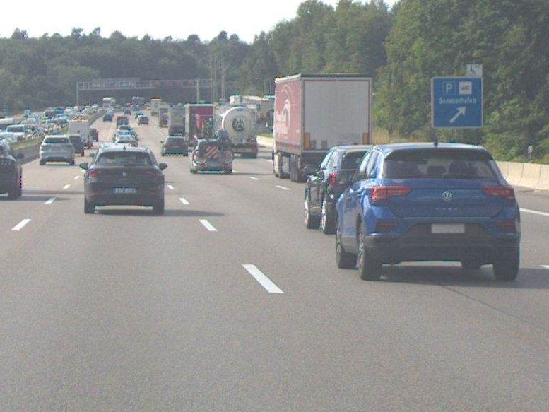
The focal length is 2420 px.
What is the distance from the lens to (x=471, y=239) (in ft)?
83.0

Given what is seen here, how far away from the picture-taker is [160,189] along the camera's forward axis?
50172mm

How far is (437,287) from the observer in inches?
1006

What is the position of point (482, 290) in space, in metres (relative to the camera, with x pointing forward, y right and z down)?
(25.18, 2.14, 0.86)

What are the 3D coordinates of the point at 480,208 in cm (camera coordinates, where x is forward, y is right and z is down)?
(2546, 215, 2)

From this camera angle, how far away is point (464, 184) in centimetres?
2548

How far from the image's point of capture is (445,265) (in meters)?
26.4

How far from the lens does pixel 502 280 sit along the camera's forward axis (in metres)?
26.9

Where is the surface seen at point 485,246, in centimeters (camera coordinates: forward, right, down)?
(2564, 221, 43)

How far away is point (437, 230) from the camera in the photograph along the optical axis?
2538 cm

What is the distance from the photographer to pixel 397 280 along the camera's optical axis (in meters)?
26.2

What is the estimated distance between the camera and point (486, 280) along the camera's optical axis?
2696 cm
